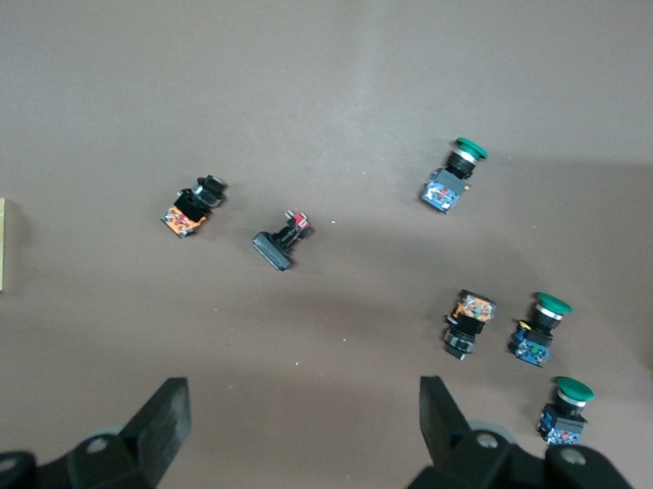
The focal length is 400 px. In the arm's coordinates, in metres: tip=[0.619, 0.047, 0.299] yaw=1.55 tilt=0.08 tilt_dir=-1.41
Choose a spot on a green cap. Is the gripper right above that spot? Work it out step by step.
Green cap: pixel (465, 145)
Going straight down, the gripper lands at: (337, 262)
Error right in the image ≈ 0.138 m
Error up in the image ≈ 0.130 m
Image right, in the arm's axes = (cos(yaw), sin(yaw)) = (cos(1.55), sin(1.55)) = (0.021, 1.000)
Image up, in the arm's axes = (-sin(yaw), cos(yaw)) = (-1.000, 0.021)
Move = error right × image right + error up × image up = 0.138 × (0.021, 1.000) + 0.130 × (-1.000, 0.021) = (-0.127, 0.141) m
Goal = tip + move = (0.619, 0.047) + (-0.127, 0.141) = (0.492, 0.188) m
Distance to move = √((-0.127)² + 0.141²) = 0.190 m
Lined up (within 0.02 m)? 0.190 ≥ 0.02, so no
